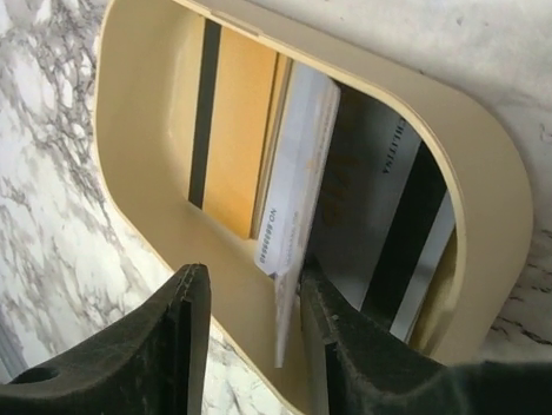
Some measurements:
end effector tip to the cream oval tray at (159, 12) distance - 133 millimeters.
